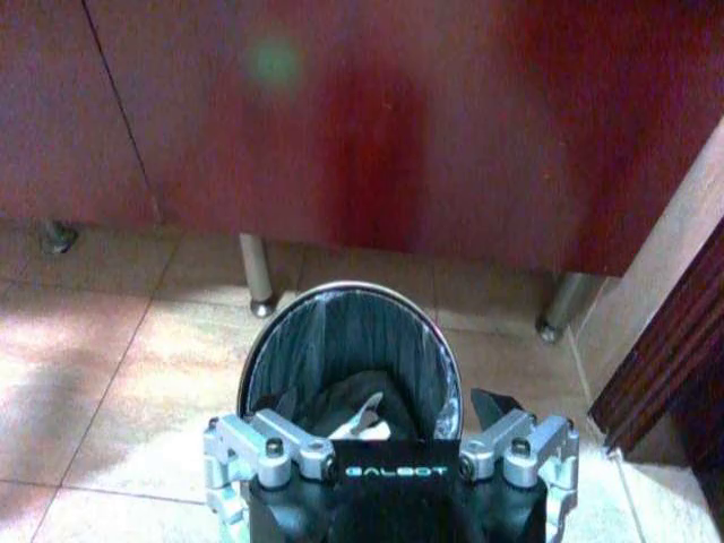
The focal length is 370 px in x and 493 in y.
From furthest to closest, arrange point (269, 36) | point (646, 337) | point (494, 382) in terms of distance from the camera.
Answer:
point (494, 382) > point (646, 337) > point (269, 36)

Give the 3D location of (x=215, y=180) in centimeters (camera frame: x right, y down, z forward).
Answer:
(-19.9, -9.8, 49.3)

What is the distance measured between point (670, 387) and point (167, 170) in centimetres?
70.1

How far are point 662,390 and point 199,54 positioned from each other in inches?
26.24

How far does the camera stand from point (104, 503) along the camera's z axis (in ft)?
1.765

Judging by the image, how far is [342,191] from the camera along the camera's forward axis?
0.501 meters

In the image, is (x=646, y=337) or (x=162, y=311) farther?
(x=162, y=311)

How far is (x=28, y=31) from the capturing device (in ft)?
1.270

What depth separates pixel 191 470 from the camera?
57.0 cm

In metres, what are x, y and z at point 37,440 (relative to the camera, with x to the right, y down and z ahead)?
(-0.519, 0.194, 0.585)

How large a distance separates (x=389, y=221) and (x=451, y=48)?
0.190 m

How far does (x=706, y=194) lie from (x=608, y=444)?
0.327 metres

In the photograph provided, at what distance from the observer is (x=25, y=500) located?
0.539m

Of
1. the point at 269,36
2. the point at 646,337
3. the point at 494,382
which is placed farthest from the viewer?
the point at 494,382

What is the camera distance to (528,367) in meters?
0.698

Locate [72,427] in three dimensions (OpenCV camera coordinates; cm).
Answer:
(-47.6, 18.3, 59.9)

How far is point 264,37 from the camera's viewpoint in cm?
38.9

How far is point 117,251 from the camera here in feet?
2.677

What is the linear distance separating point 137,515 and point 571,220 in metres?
0.699

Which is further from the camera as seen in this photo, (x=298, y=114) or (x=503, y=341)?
(x=503, y=341)

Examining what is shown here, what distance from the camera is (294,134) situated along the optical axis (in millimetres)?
455

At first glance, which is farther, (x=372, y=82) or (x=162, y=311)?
(x=162, y=311)

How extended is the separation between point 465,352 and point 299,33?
0.521m
